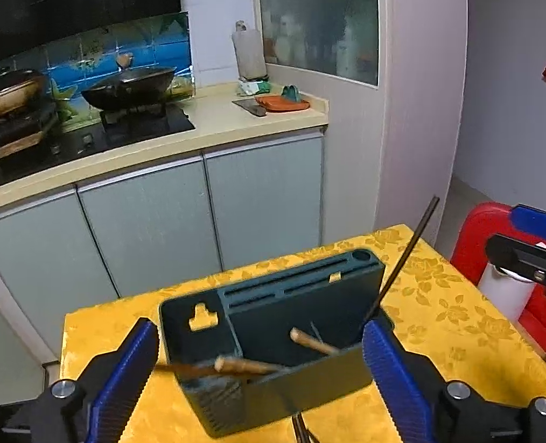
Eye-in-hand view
Find the depth of the point at (254, 29).

115.6 centimeters.

How far off is the point at (57, 366) from whoever took this picture?

105.2 centimeters.

Camera-to-point at (512, 352) range?

36.7 centimeters.

Based on this photo, what's the distance between the point at (57, 366) and the point at (512, 352)?

146.8 centimeters.

